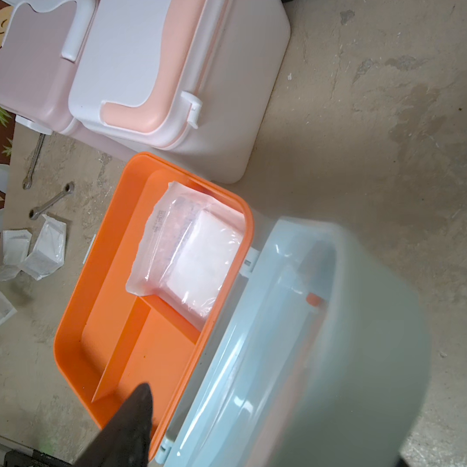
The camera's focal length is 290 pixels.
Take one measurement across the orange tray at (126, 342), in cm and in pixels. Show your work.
Real span ≈ 21.5 cm
Edge pixels: (92, 417), (200, 178)
Span in the image = √((200 − 92)² + (417 − 178)²) = 262 px
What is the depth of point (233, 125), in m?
0.318
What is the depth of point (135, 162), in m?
0.283
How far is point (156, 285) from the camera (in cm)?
26.5
